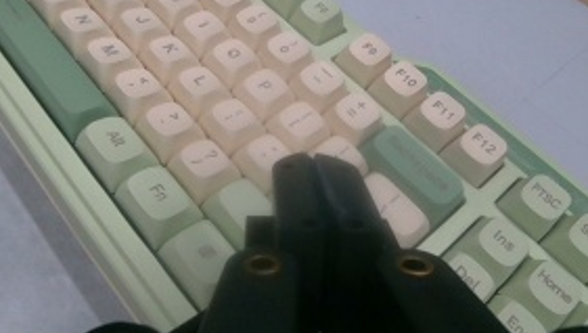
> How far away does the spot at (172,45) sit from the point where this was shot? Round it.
The spot at (172,45) sits about 0.17 metres away.
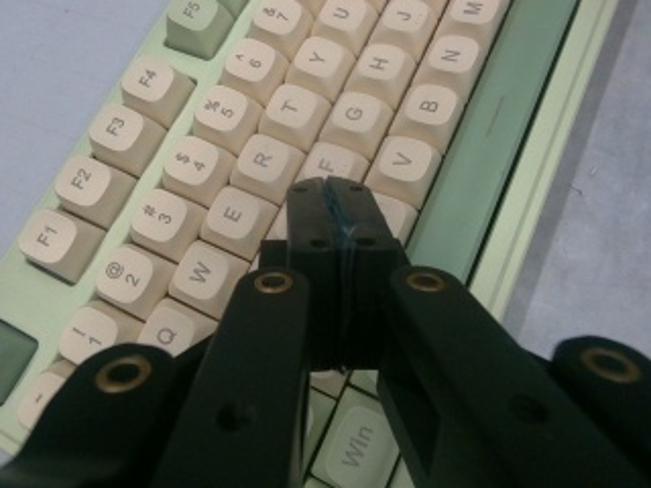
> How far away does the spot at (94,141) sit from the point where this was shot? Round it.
The spot at (94,141) sits about 0.13 metres away.
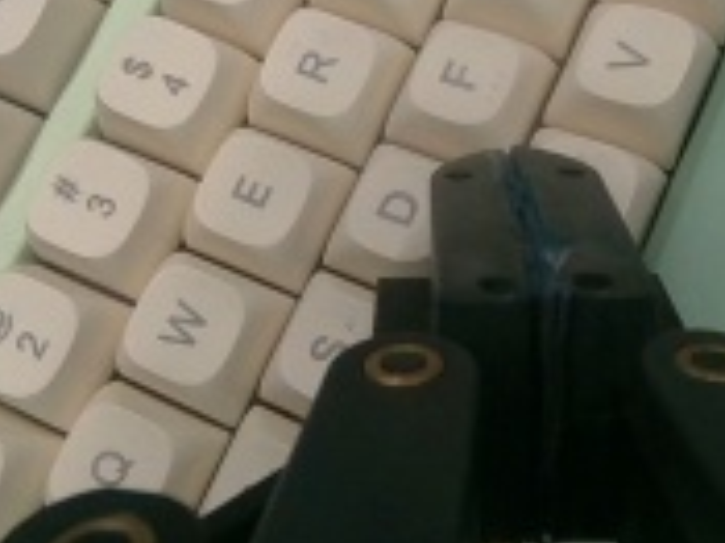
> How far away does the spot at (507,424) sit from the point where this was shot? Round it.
The spot at (507,424) sits about 0.08 metres away.
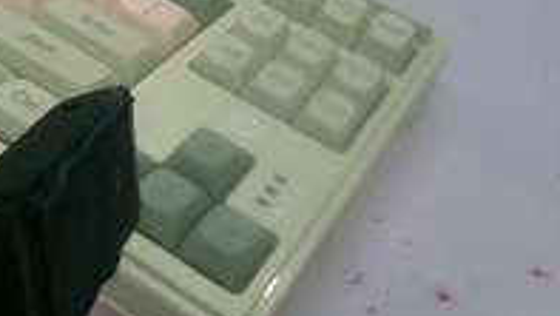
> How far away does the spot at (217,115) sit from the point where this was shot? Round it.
The spot at (217,115) sits about 0.19 metres away.
